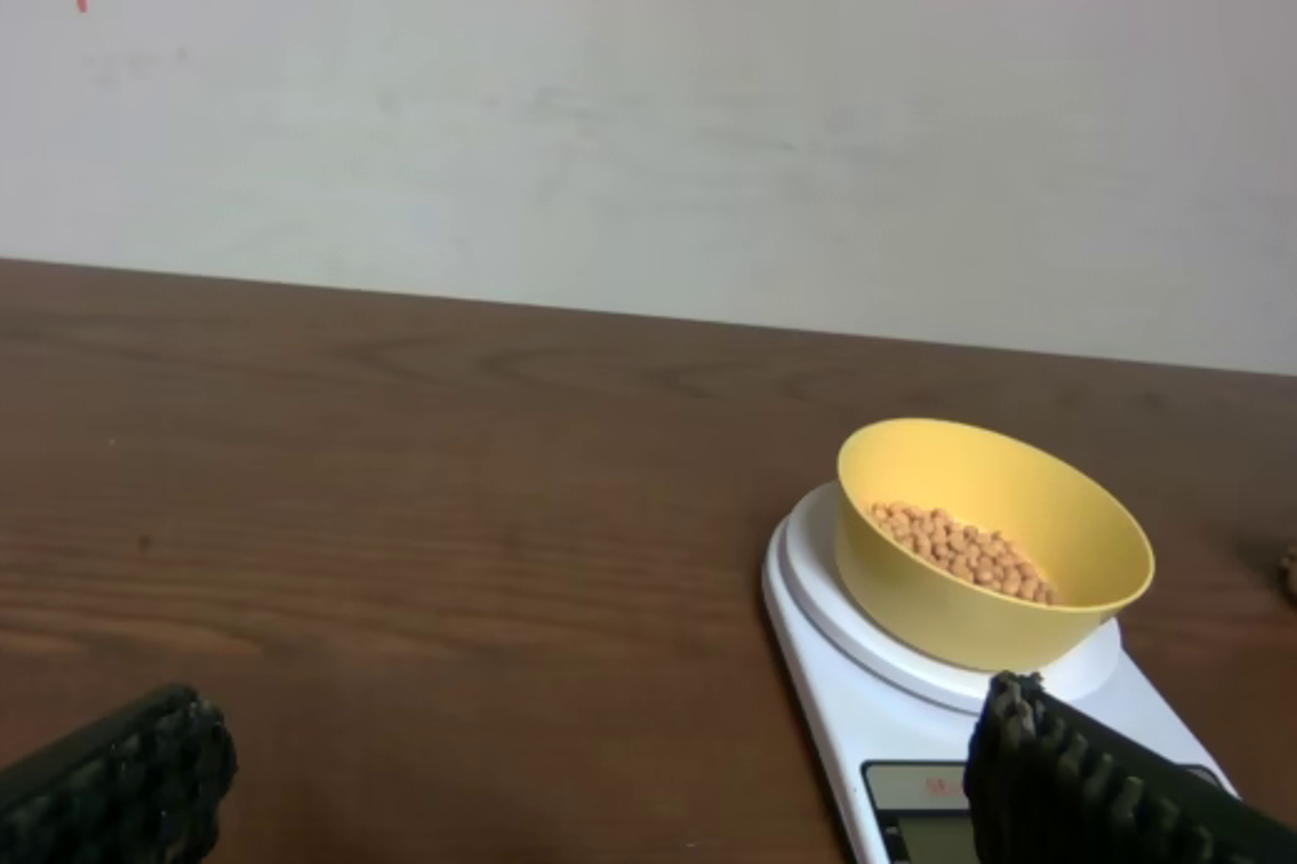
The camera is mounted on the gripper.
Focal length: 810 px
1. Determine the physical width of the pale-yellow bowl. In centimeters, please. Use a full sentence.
The physical width of the pale-yellow bowl comes out to 10.8 cm.
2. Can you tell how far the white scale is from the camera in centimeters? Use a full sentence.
The white scale lies at roughly 29.7 cm from the camera.
